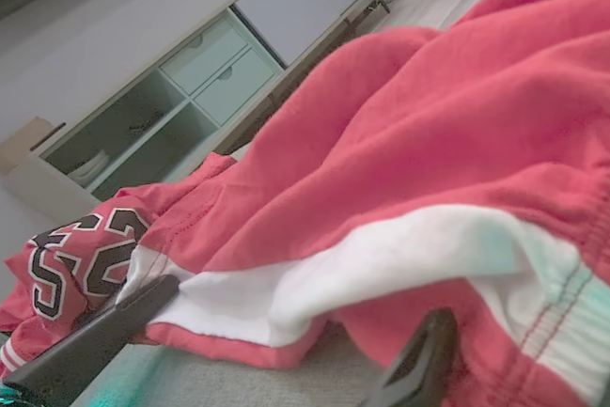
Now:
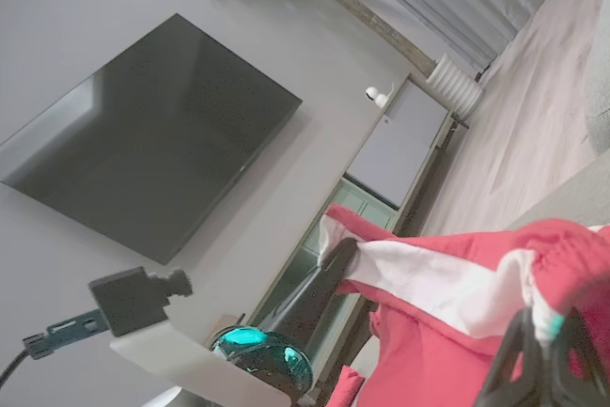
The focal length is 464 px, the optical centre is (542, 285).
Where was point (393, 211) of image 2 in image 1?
[280, 68]
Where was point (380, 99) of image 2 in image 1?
out of view
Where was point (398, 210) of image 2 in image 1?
[288, 68]
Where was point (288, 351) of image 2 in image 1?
moved
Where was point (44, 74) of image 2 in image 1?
out of view
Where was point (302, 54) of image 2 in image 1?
out of view
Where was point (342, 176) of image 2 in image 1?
[229, 6]
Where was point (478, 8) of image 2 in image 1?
out of view
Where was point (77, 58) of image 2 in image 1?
out of view
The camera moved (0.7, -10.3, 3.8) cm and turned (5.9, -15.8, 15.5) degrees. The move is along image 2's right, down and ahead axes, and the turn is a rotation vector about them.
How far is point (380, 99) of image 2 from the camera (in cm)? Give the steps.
In image 1: out of view, so can't triangulate
Depth ≈ 283.4 cm
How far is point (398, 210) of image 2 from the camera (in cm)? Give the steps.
In image 1: (288, 68)
Lens distortion: small
Without the rotation = (288, 68) rotated by (-5.9, 15.8, -15.5) degrees = (405, 192)
Shift in y = 192 - 210 = -18 px
Pixels from centre = 192 - 285 = -93 px
Depth = (focal length · move down - pixels from centre · move ahead) / shift = (464 · (-10.3) - (-93) · 3.8) / (-18) = (-4779.2 - (-353.4)) / (-18) = -4425.8 / (-18) = 245.9 cm
